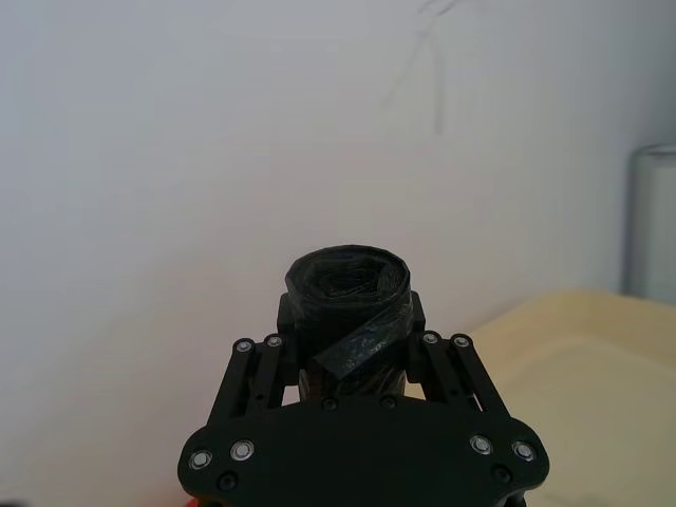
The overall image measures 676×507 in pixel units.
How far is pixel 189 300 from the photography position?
328 millimetres

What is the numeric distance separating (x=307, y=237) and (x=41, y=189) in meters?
0.200

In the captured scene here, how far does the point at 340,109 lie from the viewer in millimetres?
362

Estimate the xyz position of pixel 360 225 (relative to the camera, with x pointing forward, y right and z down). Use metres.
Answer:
(0.406, 0.023, -0.029)

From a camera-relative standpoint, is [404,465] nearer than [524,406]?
Yes

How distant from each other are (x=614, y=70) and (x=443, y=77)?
384 millimetres

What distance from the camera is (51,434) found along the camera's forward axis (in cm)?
28.5

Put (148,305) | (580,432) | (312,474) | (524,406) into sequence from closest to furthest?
(312,474) < (148,305) < (580,432) < (524,406)

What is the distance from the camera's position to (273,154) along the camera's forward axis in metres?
0.340

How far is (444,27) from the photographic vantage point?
1.316 ft

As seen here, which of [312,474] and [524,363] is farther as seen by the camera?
[524,363]

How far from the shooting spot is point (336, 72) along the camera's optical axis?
35.2cm

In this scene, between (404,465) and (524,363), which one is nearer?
(404,465)

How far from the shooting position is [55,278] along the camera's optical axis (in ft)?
0.897

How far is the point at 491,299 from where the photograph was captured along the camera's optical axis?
55.0cm

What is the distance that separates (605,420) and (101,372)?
1.571ft

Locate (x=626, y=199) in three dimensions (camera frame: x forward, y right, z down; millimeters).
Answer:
(739, 520, -100)

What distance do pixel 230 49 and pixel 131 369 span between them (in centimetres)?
24.9

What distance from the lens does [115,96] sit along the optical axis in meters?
0.273

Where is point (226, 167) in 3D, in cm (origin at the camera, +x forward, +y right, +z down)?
(32.2, -8.6, -6.8)

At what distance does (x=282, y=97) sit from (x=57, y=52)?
15.1 cm

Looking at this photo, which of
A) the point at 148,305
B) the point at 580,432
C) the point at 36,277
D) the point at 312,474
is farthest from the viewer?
the point at 580,432

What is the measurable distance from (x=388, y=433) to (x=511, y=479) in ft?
0.096
